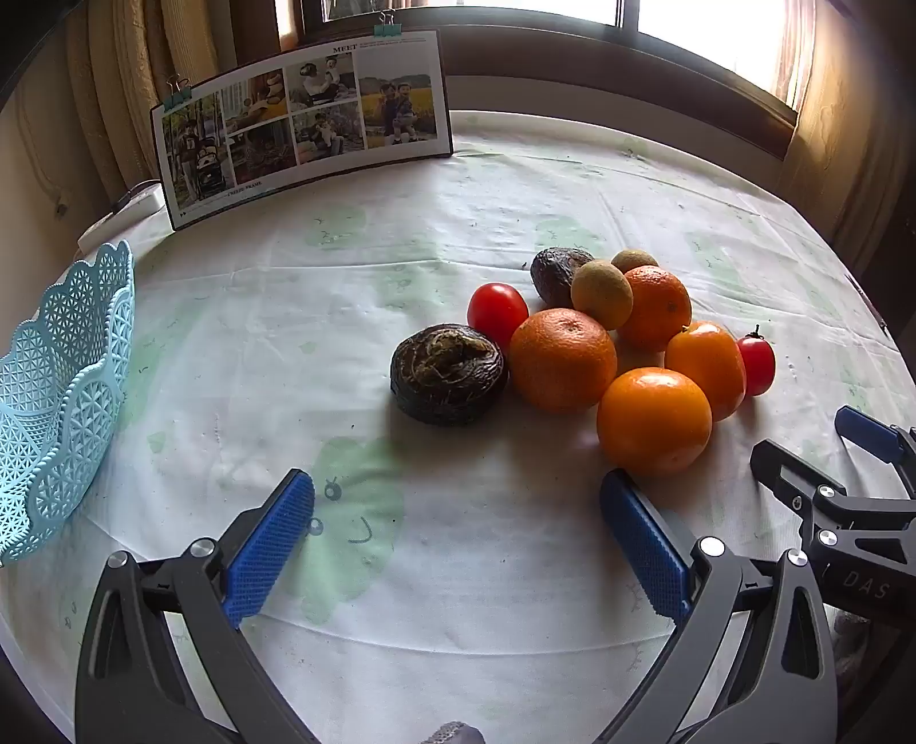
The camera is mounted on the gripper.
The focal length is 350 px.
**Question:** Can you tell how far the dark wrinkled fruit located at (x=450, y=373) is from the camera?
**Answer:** 11.5 cm

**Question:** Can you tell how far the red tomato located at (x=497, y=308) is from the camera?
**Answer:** 13.3 cm

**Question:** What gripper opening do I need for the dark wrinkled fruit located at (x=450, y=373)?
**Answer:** 4.0 cm

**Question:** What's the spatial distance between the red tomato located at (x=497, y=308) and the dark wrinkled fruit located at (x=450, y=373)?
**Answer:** 3.6 cm

